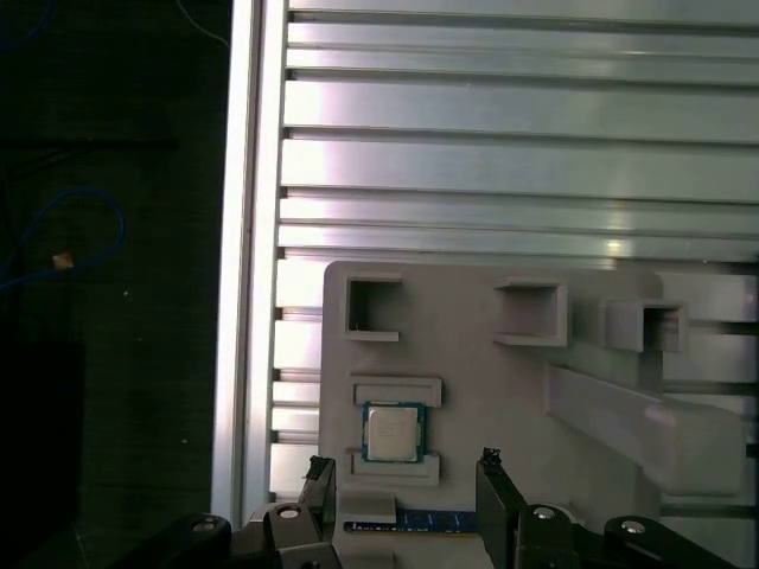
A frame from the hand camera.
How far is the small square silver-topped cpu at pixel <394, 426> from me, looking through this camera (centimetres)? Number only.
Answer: 28.2
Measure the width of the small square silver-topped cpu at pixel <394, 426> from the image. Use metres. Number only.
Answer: 0.034
